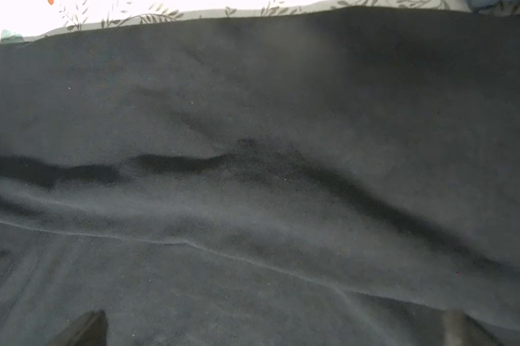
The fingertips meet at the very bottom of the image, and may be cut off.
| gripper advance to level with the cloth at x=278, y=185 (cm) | 9.4 |
